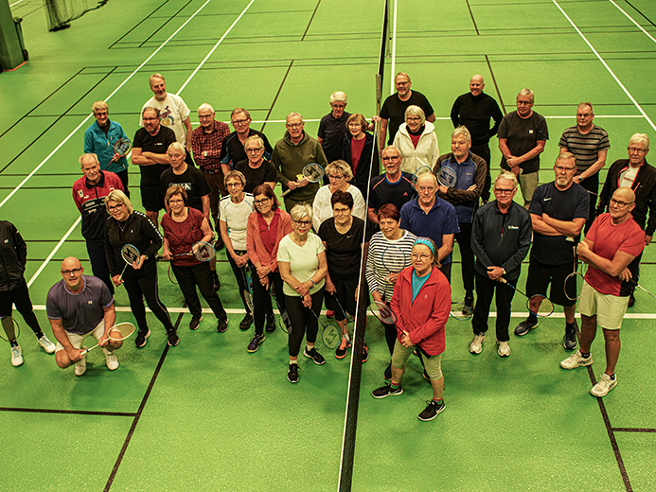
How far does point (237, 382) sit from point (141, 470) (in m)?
1.35

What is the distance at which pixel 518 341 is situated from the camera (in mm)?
6658

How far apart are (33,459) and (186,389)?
160 cm

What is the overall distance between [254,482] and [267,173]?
3560mm

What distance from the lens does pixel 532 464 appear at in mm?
5253

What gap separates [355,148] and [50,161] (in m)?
7.22

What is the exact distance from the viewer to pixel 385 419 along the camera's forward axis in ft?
19.0

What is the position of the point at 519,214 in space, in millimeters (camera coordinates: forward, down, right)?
(5733, -318, 1915)

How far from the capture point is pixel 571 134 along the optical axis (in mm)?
7168

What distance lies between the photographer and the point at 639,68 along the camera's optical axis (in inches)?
548

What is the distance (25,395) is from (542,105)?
36.2ft

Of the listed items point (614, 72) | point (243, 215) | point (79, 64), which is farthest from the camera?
point (79, 64)

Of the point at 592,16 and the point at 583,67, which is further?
the point at 592,16

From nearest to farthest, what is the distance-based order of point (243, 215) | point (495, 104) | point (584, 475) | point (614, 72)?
point (584, 475) → point (243, 215) → point (495, 104) → point (614, 72)

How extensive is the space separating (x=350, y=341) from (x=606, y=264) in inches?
113

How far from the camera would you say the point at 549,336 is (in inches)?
264

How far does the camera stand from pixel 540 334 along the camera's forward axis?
6.74m

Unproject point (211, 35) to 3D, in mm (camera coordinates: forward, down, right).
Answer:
(18175, -6718, -3715)

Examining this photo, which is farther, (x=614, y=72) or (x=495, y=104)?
(x=614, y=72)

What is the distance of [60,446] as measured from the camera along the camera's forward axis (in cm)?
572

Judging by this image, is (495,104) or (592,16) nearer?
(495,104)

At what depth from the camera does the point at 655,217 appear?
6356 millimetres

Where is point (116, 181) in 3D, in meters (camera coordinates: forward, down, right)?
(7.15, -0.81, -2.65)
